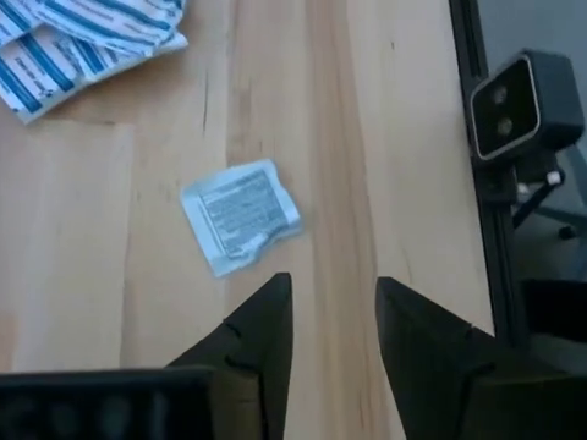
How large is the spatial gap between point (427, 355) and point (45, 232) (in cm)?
18.3

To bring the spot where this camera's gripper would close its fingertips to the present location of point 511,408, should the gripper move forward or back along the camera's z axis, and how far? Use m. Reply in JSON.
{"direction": "back", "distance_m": 0.060}

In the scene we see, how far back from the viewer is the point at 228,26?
23.0 centimetres

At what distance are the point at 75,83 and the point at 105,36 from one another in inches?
1.10

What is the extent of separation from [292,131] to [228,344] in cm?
17.0

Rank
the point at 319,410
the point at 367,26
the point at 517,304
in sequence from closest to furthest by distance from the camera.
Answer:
the point at 319,410 < the point at 517,304 < the point at 367,26

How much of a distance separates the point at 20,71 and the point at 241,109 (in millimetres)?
108

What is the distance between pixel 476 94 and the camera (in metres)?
0.230

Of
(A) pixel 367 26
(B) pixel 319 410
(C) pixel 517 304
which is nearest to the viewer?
(B) pixel 319 410

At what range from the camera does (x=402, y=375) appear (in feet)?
0.279

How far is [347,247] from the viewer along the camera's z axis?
0.211 m

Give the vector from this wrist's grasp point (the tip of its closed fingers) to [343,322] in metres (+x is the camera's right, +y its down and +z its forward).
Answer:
(0.013, 0.032, 0.093)

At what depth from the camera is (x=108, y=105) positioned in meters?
0.207

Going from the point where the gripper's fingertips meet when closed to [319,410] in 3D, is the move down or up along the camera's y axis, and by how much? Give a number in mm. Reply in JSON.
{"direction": "down", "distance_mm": 72}

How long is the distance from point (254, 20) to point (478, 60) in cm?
14.7

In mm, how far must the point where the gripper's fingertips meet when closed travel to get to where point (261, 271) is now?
96

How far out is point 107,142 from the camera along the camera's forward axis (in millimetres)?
202

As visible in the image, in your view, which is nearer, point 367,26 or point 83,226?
point 83,226

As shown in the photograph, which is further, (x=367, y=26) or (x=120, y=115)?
(x=367, y=26)

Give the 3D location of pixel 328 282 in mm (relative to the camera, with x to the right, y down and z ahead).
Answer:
(18, 33, 205)

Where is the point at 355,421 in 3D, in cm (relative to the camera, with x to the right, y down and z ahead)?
(3.0, 9.8, 19.1)

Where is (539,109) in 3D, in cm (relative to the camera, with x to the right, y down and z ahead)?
(11.9, -5.3, 18.7)

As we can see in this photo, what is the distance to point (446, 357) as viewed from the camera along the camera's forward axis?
0.214 ft

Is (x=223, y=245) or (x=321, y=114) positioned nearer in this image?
(x=223, y=245)

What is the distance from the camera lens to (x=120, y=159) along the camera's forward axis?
0.201 metres

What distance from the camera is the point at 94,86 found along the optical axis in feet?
0.681
